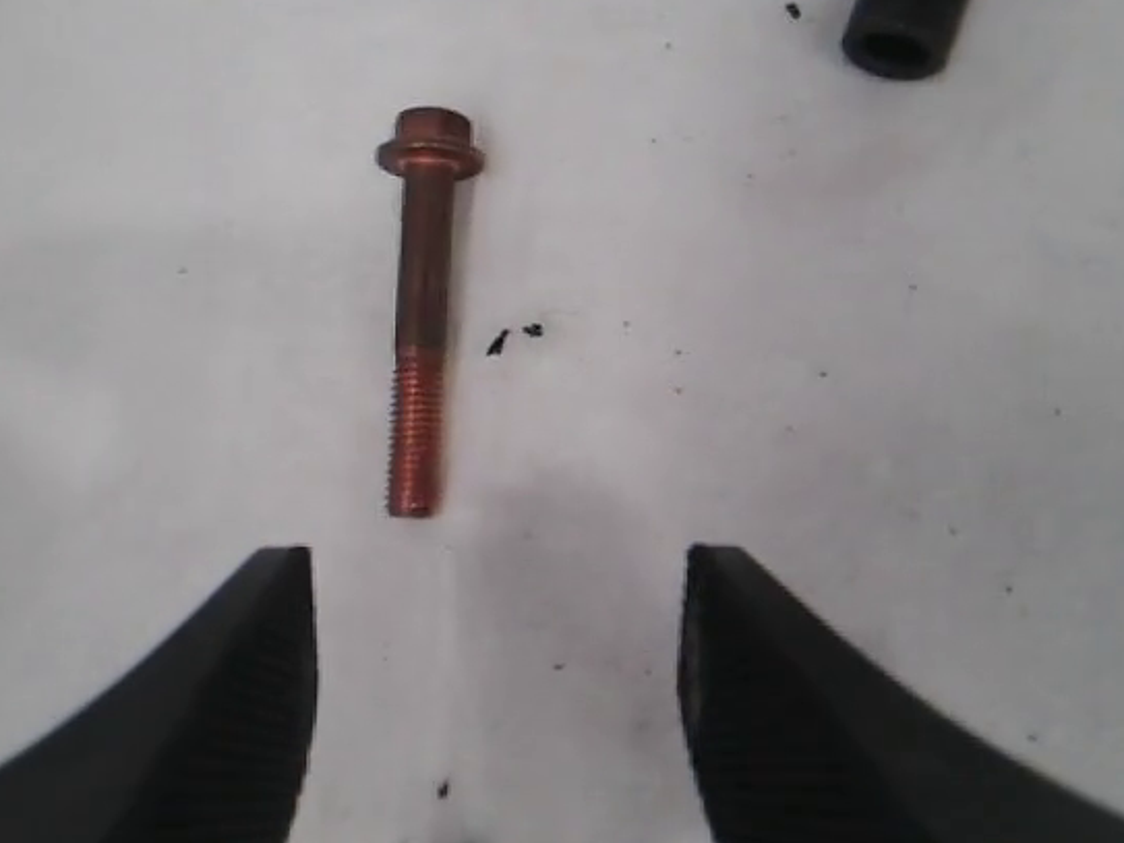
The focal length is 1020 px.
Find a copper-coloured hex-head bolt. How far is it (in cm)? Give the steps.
Pixel: (433, 154)
Endpoints: (430, 108), (430, 514)
Apparent span = 514 − 108 = 406 px
Real span ≈ 7.4 cm
Distance = focal length × real span ÷ apparent span = 1020 × 7.4 ÷ 406 = 18.6 cm
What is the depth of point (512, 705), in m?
0.17
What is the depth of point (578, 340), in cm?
18.8
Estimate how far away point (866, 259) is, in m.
0.18
